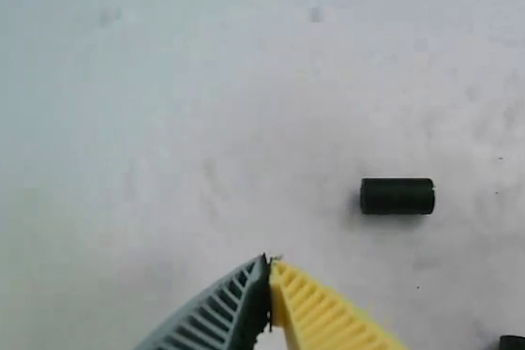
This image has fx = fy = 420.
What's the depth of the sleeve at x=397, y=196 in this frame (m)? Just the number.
0.216
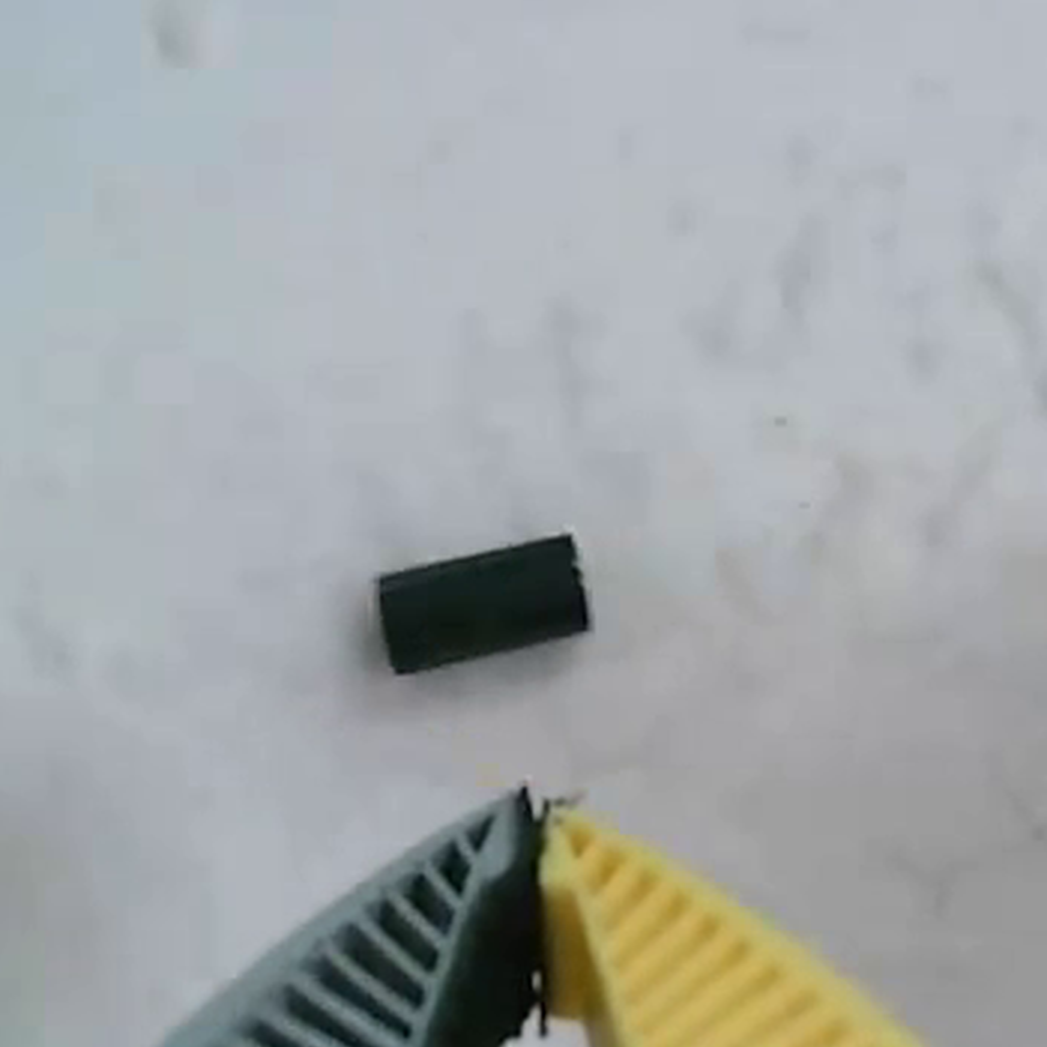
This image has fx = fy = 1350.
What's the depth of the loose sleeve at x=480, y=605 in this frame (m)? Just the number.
0.252
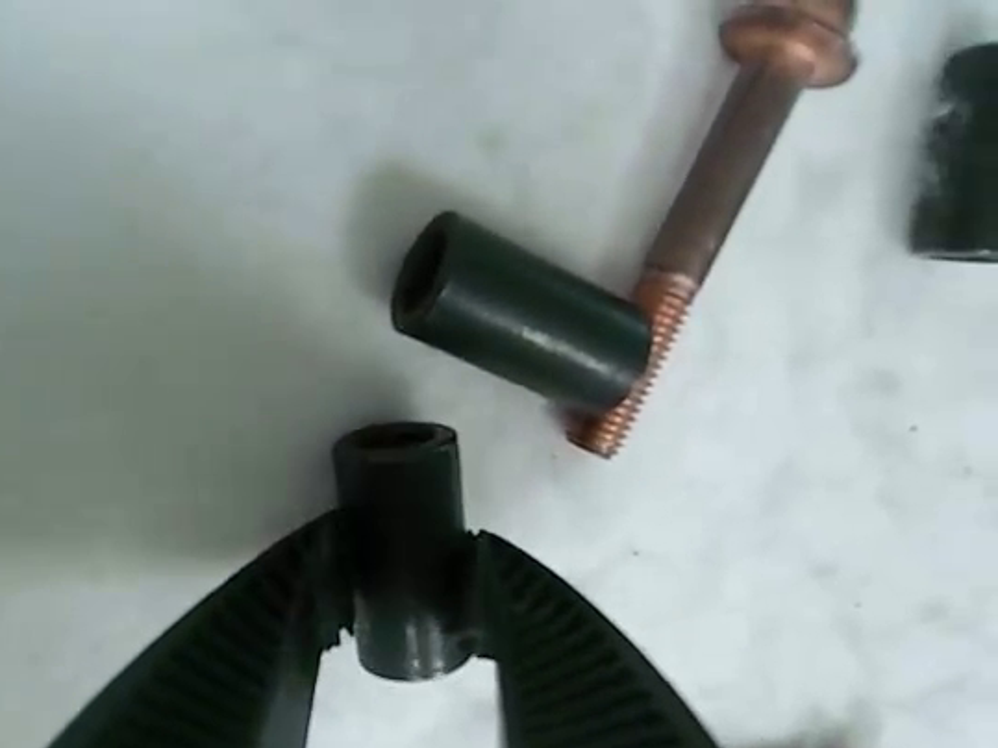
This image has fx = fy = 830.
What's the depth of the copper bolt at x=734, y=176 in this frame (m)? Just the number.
0.137
